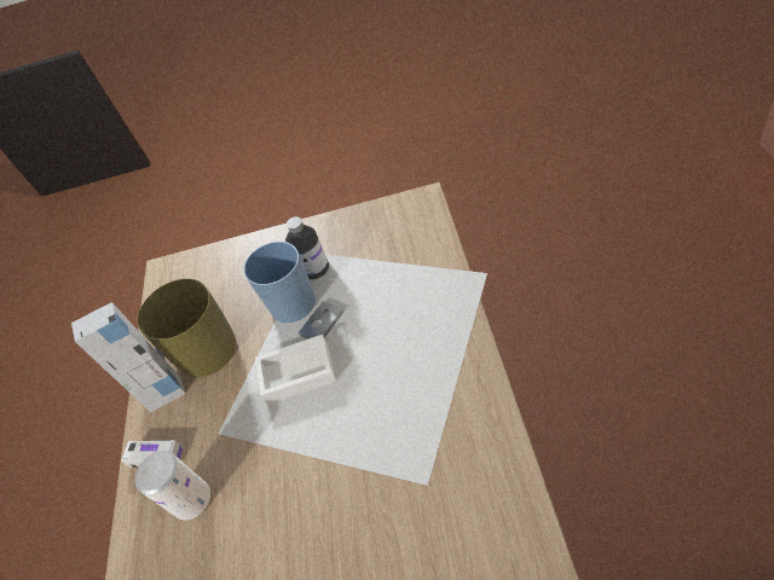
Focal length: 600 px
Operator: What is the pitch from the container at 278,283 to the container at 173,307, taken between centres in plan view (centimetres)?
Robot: 19
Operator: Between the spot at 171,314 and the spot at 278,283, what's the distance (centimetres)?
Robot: 24
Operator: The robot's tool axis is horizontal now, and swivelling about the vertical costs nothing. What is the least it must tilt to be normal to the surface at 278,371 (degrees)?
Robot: 90
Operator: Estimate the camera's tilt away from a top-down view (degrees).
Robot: 40
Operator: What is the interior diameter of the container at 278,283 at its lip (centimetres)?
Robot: 10
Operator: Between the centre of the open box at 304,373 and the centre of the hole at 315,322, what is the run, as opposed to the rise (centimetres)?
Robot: 11
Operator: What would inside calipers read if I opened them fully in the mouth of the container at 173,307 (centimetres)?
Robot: 13
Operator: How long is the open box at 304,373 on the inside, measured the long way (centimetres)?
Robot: 11
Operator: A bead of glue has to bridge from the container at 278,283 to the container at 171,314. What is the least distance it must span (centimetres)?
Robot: 7
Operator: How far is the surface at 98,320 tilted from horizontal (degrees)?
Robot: 1
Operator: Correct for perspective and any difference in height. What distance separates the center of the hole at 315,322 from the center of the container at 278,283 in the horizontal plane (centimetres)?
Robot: 8
